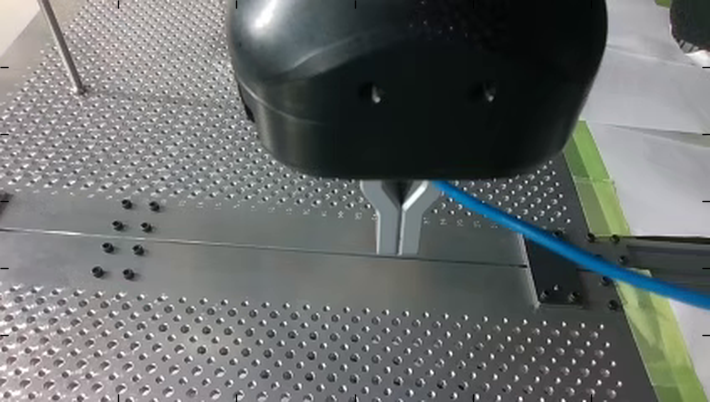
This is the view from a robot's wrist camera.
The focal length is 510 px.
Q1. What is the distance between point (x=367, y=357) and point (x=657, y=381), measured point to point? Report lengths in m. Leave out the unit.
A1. 0.277

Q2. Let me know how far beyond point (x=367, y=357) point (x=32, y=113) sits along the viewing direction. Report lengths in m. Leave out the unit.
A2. 0.173

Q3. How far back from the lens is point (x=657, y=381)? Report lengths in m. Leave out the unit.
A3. 0.486

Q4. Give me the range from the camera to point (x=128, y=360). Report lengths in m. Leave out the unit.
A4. 0.454

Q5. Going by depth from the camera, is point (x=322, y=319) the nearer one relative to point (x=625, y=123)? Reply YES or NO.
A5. YES

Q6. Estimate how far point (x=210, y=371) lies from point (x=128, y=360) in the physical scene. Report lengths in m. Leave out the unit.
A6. 0.073

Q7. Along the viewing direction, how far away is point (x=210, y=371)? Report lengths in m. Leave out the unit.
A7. 0.455

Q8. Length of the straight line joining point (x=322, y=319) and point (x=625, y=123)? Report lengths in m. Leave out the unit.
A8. 0.547

